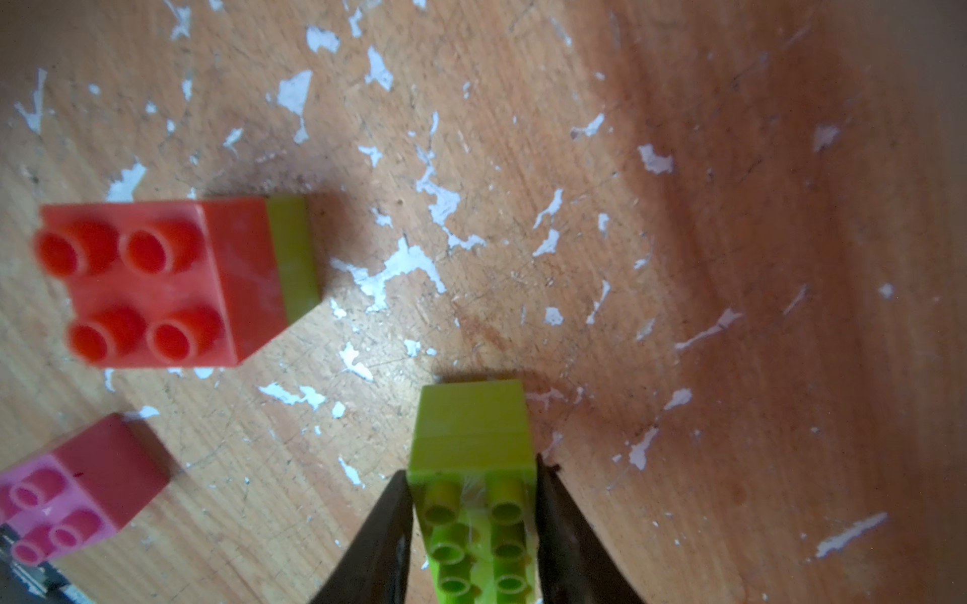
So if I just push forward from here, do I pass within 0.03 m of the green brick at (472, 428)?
Yes
